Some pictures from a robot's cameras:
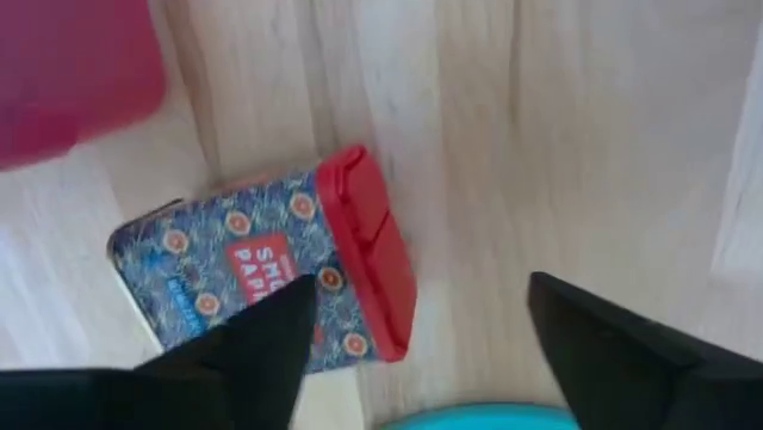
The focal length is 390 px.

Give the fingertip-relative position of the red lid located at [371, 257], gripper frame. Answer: left by 1.4 cm, then up by 0.7 cm, then forward by 0.5 cm
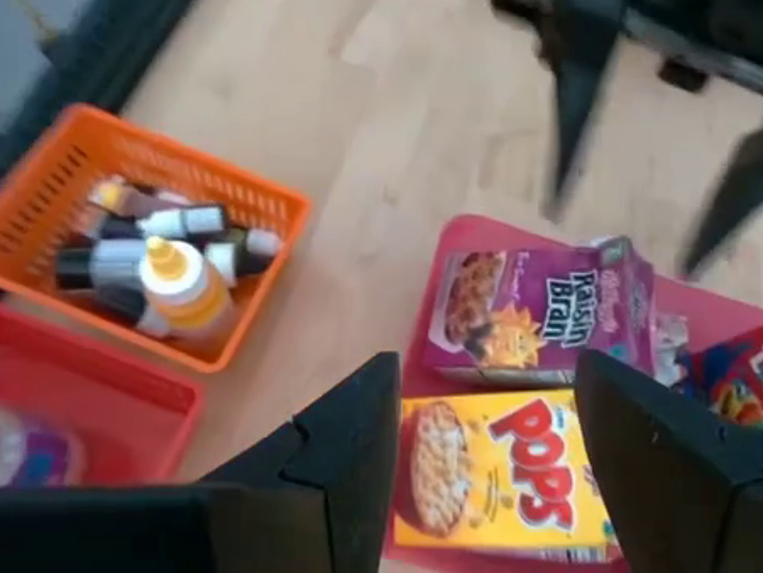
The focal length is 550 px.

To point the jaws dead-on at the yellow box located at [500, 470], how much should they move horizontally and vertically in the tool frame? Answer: right by 2.1 cm, then down by 12.6 cm
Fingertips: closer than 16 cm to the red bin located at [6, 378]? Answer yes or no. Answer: no
